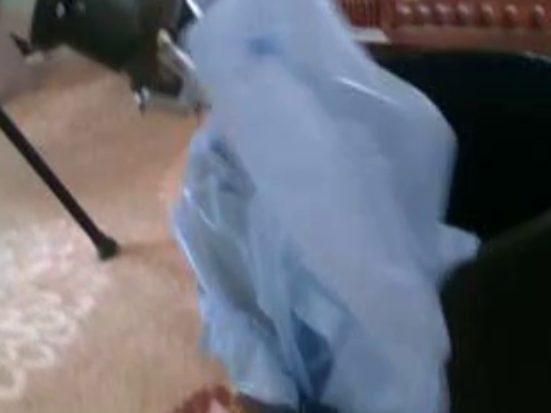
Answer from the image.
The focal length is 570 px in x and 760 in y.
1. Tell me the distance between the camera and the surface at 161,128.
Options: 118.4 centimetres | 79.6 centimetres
118.4 centimetres
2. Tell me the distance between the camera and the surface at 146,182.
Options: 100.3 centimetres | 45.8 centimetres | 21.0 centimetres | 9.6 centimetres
100.3 centimetres
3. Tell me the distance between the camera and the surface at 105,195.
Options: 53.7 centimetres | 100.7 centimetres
100.7 centimetres
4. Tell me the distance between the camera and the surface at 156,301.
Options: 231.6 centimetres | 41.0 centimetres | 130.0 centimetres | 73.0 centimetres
73.0 centimetres
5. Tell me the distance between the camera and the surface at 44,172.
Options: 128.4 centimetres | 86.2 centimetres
86.2 centimetres
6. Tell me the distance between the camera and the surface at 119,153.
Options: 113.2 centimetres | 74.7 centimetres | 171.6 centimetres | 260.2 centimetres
113.2 centimetres
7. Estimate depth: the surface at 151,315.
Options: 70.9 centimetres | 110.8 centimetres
70.9 centimetres
